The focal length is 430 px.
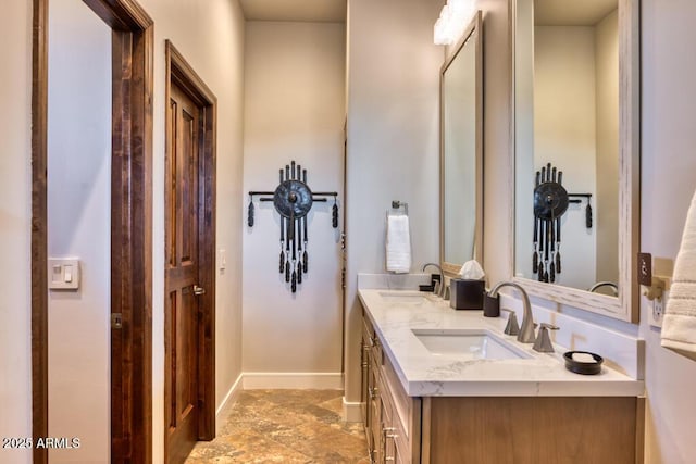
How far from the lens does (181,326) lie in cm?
227

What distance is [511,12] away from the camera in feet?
6.00

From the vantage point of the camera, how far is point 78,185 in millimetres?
1585

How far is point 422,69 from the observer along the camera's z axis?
2898 millimetres

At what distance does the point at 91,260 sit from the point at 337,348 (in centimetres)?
226

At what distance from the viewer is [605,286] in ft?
3.99

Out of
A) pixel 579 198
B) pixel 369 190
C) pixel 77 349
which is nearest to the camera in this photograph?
pixel 579 198

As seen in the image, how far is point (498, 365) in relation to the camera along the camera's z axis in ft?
3.94

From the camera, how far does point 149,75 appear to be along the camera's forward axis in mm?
1610

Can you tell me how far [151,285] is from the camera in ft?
5.43

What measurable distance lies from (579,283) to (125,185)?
1.59m

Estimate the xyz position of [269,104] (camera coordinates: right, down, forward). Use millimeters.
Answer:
(-640, -1033, 3471)

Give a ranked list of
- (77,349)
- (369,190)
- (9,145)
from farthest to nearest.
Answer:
(369,190) → (77,349) → (9,145)

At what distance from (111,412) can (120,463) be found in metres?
0.20

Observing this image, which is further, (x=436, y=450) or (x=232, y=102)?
(x=232, y=102)

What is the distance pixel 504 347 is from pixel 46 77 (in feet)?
5.11

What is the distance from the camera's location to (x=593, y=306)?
49.4 inches

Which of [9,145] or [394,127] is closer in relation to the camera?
[9,145]

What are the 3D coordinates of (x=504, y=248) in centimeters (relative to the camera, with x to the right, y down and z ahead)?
(71, 7, 195)

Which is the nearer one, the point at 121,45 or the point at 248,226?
the point at 121,45

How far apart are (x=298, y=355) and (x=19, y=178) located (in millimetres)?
2794

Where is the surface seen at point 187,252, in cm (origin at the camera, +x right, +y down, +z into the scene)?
(-90, 12, 239)

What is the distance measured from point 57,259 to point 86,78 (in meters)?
0.69
